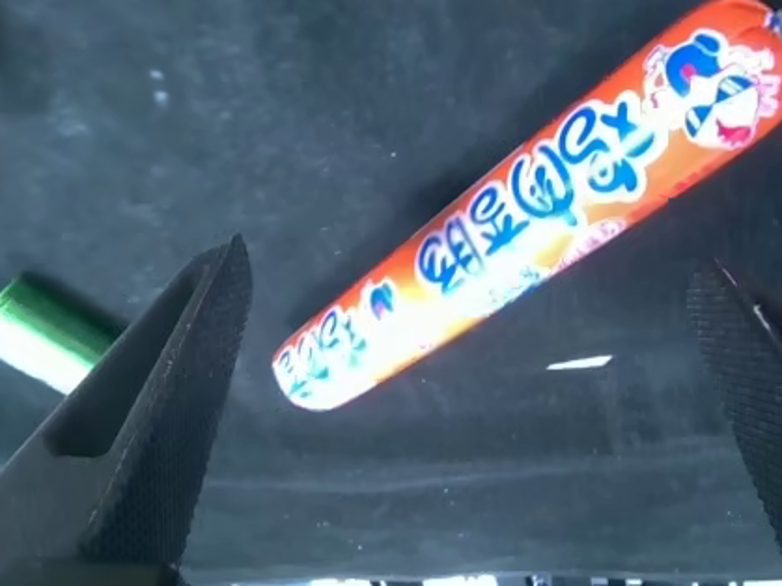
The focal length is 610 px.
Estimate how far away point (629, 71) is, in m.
0.115
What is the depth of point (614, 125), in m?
0.115
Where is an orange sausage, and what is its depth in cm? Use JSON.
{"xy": [704, 90], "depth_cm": 10.5}
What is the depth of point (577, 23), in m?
0.121
